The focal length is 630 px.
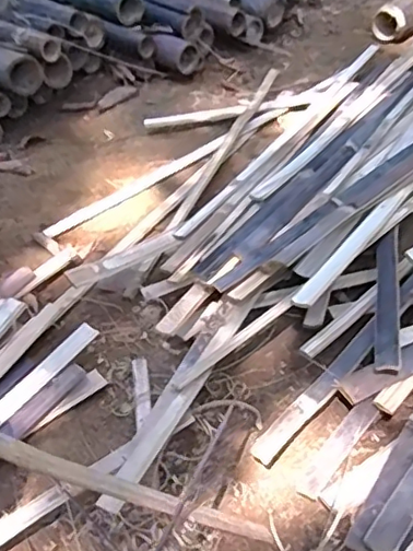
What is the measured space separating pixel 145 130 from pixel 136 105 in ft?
0.354

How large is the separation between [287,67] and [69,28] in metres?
0.556

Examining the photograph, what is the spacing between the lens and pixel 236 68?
168.2cm

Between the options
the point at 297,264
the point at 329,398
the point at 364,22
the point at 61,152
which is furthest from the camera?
the point at 364,22

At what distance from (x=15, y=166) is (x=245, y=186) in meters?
0.585

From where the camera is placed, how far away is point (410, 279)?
0.951m

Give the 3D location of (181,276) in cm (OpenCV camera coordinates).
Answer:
(-3.8, 0.2, 98.7)

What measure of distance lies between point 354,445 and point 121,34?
1256 millimetres

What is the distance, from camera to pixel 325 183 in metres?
1.134

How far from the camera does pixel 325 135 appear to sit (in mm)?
1279

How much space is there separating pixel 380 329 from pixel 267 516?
11.49 inches

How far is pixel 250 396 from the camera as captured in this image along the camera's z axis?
2.848ft

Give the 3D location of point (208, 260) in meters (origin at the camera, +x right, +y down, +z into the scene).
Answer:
(0.003, -0.022, 0.975)

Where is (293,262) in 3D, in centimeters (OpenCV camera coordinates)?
(13.3, -1.8, 95.8)

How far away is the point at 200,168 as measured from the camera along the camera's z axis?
4.410 feet

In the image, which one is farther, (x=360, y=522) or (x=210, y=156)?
(x=210, y=156)

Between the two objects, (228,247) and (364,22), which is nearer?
(228,247)

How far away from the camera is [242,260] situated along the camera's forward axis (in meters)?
0.968

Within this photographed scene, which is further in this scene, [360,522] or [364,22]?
[364,22]

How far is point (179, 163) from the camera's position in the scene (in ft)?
4.523

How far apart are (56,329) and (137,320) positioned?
6.06 inches

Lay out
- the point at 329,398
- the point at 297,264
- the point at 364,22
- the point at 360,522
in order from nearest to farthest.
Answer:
1. the point at 360,522
2. the point at 329,398
3. the point at 297,264
4. the point at 364,22

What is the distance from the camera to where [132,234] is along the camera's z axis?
1.223m
